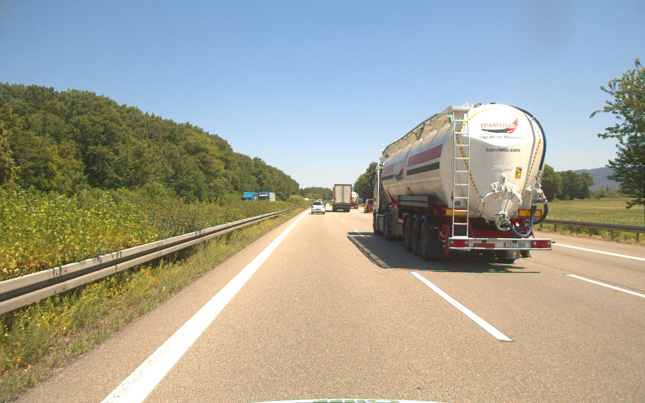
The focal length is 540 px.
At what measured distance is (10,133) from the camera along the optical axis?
67877 millimetres

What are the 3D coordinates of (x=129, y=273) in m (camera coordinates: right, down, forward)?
(-3.04, 1.10, 8.32)

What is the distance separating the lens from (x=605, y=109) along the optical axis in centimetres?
3117

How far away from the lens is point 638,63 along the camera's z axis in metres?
29.5

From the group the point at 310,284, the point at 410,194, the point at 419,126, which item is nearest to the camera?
the point at 310,284

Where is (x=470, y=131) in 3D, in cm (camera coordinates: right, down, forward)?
(290, -130, 1103)

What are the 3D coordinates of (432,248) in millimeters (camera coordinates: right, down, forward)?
(2672, 1231, 13878)

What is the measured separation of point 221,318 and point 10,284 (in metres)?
2.61

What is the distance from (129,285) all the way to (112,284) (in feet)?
2.18

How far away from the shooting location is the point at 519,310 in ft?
25.6

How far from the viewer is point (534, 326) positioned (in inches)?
270

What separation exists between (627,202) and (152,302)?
3079 centimetres

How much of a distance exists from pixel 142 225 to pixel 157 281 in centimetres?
116

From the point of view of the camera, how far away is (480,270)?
12392 mm

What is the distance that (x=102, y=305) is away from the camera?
21.9ft

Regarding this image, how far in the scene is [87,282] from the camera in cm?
693

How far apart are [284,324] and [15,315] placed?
2949 millimetres

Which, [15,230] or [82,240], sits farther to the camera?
[82,240]

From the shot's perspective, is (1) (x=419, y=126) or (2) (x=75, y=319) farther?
(1) (x=419, y=126)

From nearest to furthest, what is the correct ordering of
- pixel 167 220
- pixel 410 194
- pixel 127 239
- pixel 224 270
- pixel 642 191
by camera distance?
pixel 127 239, pixel 167 220, pixel 224 270, pixel 410 194, pixel 642 191

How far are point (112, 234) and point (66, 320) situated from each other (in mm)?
2250

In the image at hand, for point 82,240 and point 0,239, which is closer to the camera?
point 0,239

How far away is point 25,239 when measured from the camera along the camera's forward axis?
18.4 feet
